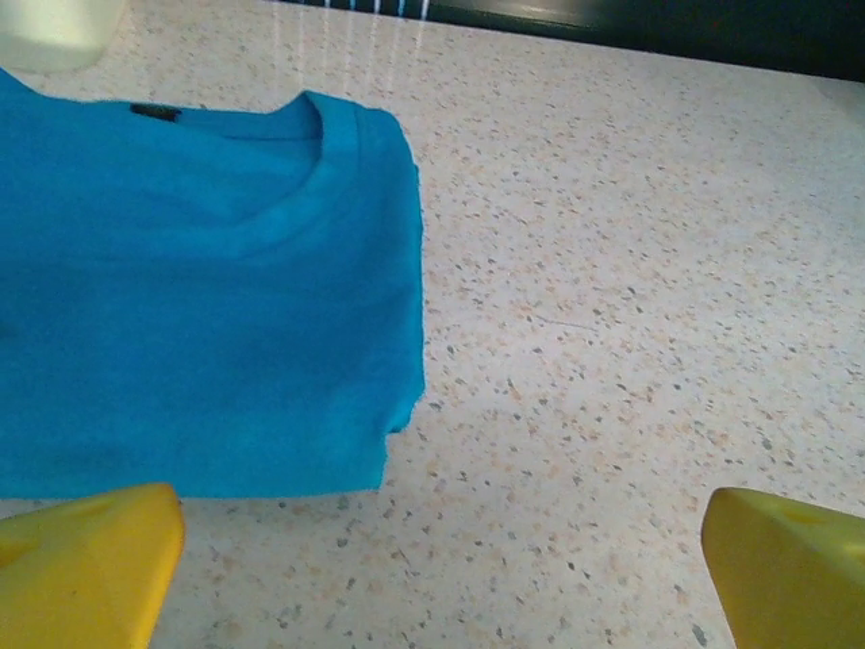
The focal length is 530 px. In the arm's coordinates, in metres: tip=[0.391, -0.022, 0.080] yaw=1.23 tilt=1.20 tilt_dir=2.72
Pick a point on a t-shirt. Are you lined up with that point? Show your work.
T-shirt: at (203, 299)
Going straight down, the gripper lands at: (389, 608)
Gap right in the picture ≈ -0.065 m
Gap up in the picture ≈ 0.068 m
Picture right, in the arm's axes = (cos(yaw), sin(yaw)) = (cos(1.23), sin(1.23)) = (0.334, 0.942)
Picture up, in the arm's axes = (-sin(yaw), cos(yaw)) = (-0.942, 0.334)
Move = gap right * picture right + gap up * picture up = -0.065 * (0.334, 0.942) + 0.068 * (-0.942, 0.334) = (-0.086, -0.039) m
Target = tip + move = (0.391, -0.022) + (-0.086, -0.039) = (0.305, -0.061) m
Length of the move = sqrt((-0.086)^2 + (-0.039)^2) = 0.094 m
Lined up (within 0.02 m)? 0.094 >= 0.02, so no
